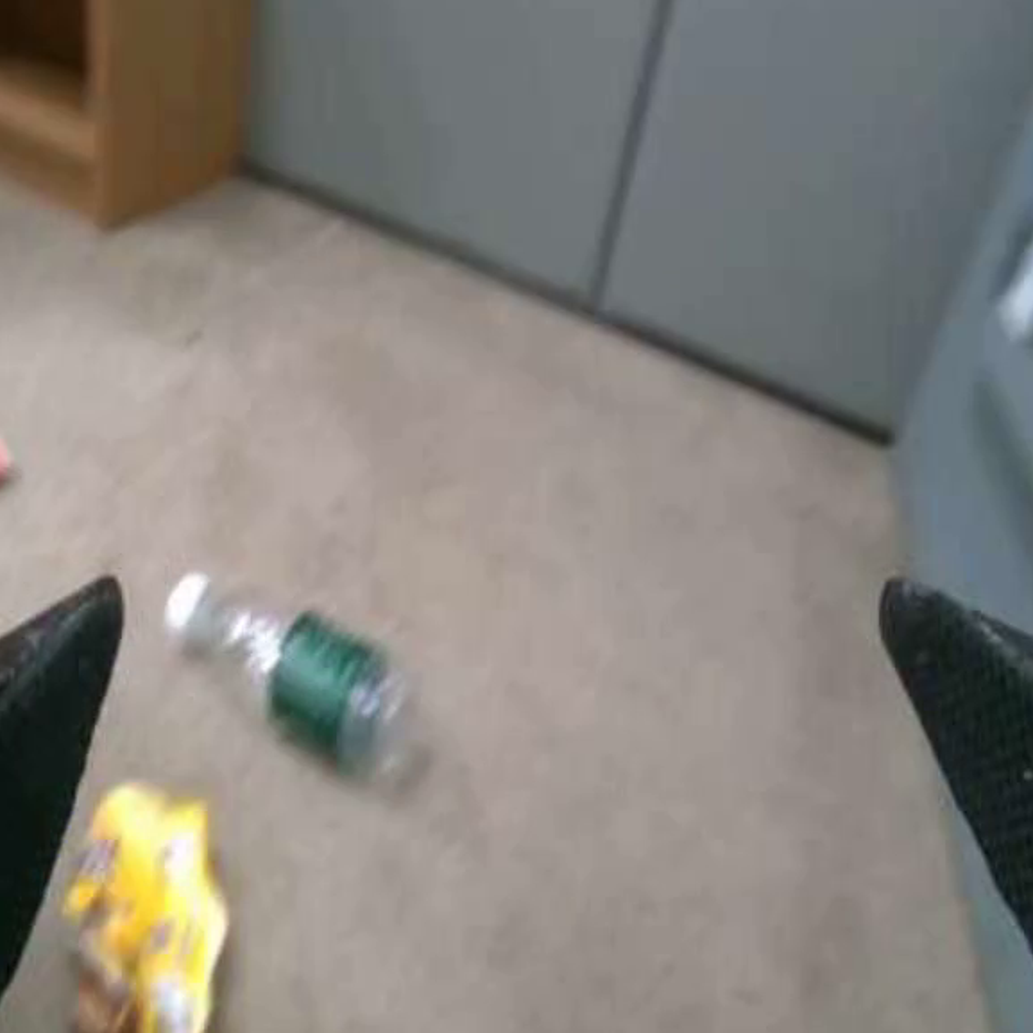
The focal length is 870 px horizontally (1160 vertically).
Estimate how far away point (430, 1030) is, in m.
0.434
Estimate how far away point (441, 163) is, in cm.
119.9
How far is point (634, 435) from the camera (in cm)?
94.0
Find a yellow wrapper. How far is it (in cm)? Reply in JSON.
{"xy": [136, 978], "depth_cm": 40.3}
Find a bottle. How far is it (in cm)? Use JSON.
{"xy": [299, 674], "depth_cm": 52.7}
